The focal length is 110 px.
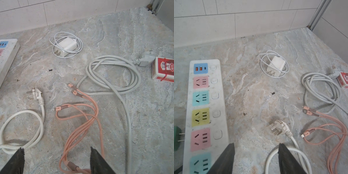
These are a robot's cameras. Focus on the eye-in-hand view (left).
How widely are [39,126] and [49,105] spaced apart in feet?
0.179

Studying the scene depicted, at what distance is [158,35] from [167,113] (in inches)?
10.49

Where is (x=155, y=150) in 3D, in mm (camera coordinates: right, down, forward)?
(122, 112, 239)

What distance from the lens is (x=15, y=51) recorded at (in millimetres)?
347

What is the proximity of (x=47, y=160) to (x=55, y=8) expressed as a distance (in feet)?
1.739

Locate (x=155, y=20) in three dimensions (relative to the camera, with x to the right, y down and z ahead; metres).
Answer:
(0.234, -0.225, 0.493)

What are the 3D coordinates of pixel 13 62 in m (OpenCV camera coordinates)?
(-0.259, -0.082, 0.332)

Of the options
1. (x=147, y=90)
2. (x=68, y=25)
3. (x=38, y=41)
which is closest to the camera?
(x=147, y=90)

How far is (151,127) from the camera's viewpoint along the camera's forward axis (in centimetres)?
26.3

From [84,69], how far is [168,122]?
0.713 feet

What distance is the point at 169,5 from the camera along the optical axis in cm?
54.3

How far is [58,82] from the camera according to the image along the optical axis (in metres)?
0.302

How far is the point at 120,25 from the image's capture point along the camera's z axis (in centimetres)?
47.4

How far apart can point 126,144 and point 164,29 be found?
402 millimetres

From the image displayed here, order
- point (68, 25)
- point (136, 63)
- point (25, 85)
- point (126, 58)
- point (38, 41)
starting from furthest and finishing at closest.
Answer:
point (68, 25) > point (38, 41) > point (126, 58) > point (136, 63) > point (25, 85)

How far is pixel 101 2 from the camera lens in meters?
0.513

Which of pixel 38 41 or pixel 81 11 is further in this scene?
pixel 81 11

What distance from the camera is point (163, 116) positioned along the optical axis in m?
0.281

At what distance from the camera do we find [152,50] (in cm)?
39.9

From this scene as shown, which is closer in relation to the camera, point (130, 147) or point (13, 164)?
point (13, 164)

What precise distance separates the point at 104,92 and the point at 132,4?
45.9 cm

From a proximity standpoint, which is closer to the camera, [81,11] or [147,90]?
[147,90]

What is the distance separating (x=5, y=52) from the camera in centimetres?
31.2
